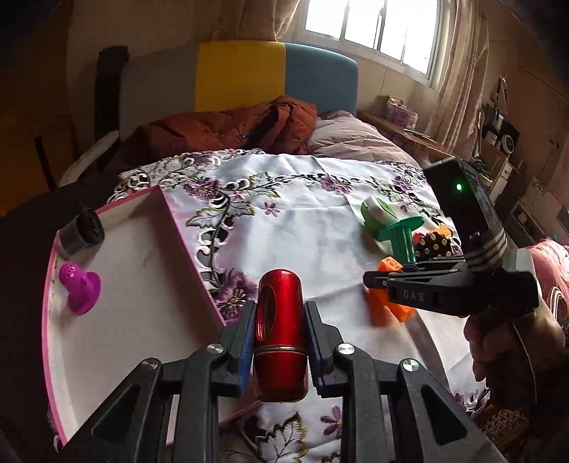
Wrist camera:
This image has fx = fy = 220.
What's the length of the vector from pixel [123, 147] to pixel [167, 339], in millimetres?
Approximately 841 millimetres
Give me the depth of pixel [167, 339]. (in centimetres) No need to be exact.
Approximately 16 centimetres
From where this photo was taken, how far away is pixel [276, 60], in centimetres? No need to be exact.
Approximately 68 centimetres
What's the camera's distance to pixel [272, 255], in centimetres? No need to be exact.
Approximately 25 centimetres
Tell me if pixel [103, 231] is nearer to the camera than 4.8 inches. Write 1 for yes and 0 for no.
0
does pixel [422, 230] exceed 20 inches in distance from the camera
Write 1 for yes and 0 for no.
0
